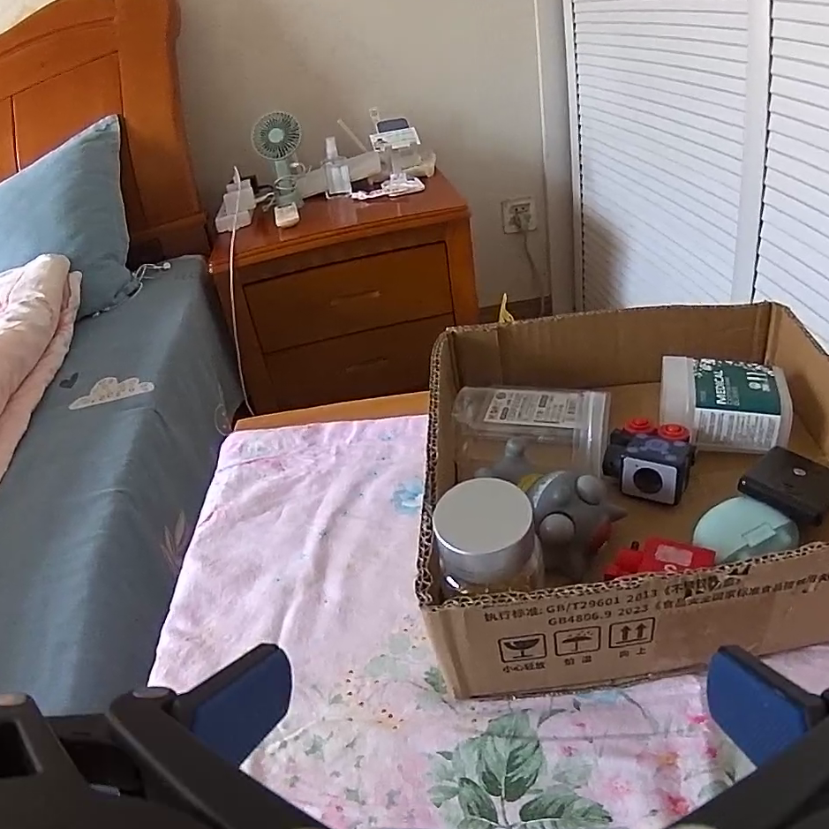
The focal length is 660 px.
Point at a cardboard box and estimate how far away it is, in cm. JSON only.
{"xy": [684, 623], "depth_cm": 27.9}
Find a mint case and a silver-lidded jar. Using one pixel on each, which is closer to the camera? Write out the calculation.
Mint case: at (746, 530), depth ≈ 32.6 cm
Silver-lidded jar: at (486, 525), depth ≈ 25.7 cm
Compare the depths: 25.7 < 32.6
Answer: silver-lidded jar
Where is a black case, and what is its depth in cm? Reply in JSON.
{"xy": [790, 486], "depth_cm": 33.9}
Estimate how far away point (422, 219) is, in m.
1.074
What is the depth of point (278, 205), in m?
1.156
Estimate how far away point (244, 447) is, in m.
0.485
